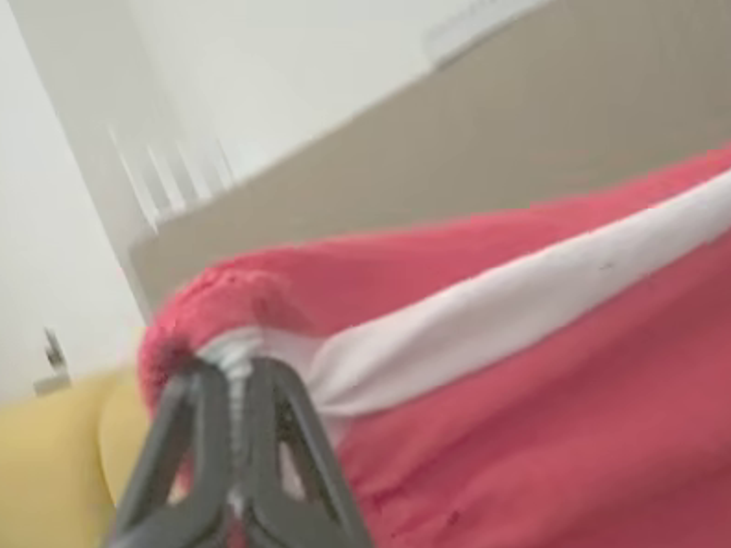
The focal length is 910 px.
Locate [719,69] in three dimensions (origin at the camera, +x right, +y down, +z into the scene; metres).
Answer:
(0.326, -0.191, 0.904)

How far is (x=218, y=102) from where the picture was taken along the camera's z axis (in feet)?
6.153

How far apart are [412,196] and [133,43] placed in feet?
3.323

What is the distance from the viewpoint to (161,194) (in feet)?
6.104

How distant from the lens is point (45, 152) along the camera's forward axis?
6.190 ft

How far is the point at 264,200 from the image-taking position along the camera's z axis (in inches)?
56.83

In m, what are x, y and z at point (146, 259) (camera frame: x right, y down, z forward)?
(-0.437, -0.031, 1.764)

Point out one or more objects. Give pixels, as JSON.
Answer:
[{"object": "white waistband", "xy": [584, 285]}]

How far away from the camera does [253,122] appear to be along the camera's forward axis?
1812mm

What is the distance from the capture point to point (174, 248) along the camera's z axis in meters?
1.675

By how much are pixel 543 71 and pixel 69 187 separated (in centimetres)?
116.8

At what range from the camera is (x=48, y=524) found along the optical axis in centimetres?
166.1

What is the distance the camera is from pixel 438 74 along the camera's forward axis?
1.137 metres
